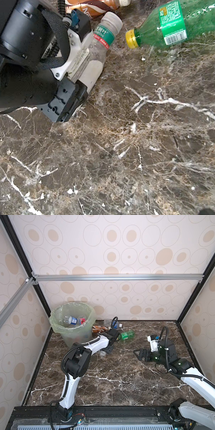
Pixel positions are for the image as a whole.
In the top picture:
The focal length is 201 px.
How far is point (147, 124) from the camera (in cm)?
31.4
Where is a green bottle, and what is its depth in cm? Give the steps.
Location: (192, 13)
Opposite edges: (173, 0), (191, 39)
Apparent span = √((191 - 173)² + (39 - 0)²) = 43 px
Actual span ≈ 6.2 cm
Distance from the camera = focal length × actual span / apparent span = 201 × 6.2 / 43 = 29.0 cm
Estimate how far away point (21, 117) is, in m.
0.481
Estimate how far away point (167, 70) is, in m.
0.332
